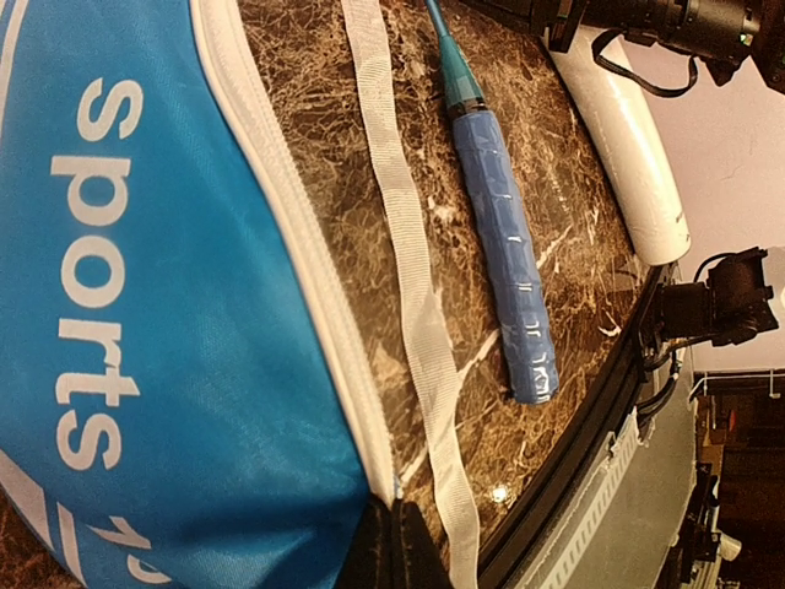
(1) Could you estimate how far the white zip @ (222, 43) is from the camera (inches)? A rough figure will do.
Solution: Somewhere near 5 in.
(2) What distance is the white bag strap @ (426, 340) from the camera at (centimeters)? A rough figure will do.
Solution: Close to 18 cm.
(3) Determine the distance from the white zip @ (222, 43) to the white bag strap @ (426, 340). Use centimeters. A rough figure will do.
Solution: 14 cm or so.
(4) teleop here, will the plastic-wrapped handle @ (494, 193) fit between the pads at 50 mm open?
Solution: yes
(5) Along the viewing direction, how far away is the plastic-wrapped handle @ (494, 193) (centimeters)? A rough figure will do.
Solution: 20 cm, roughly.
